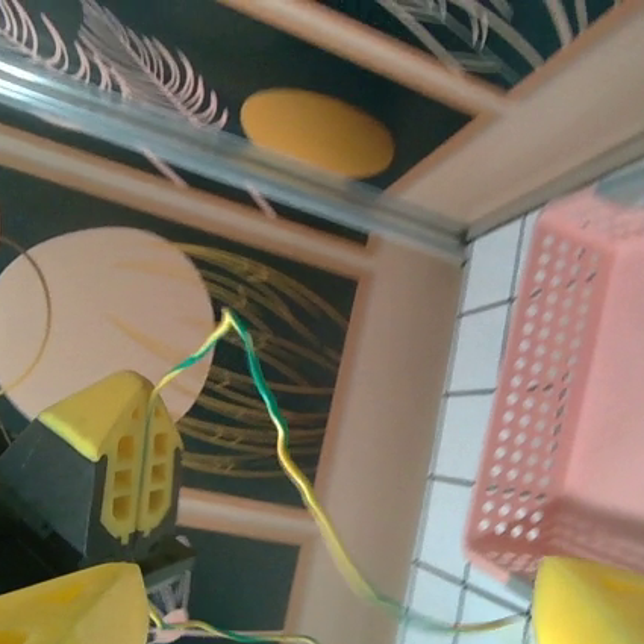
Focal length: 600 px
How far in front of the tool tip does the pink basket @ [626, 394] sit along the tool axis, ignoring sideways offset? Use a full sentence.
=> The axial distance from the jaws to the pink basket is 33.8 centimeters.
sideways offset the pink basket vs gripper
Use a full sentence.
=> The lateral move that lines the hand up with the pink basket is 23.0 centimeters to the right.
